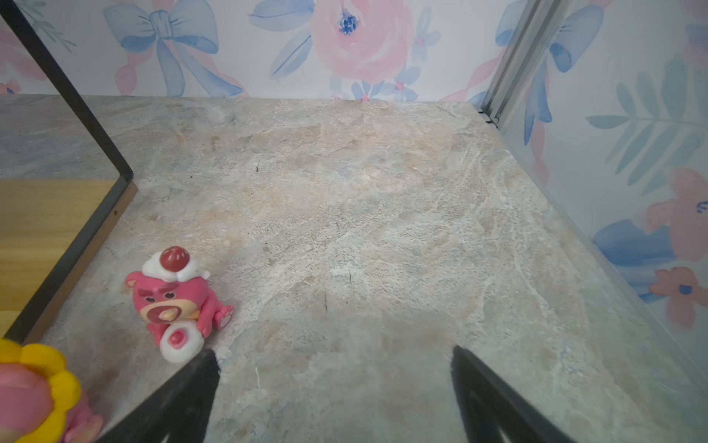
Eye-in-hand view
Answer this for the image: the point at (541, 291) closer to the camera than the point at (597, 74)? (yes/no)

yes

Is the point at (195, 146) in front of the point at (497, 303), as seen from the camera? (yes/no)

no

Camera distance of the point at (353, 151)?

~30.1 cm

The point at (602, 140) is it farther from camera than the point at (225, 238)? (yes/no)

yes

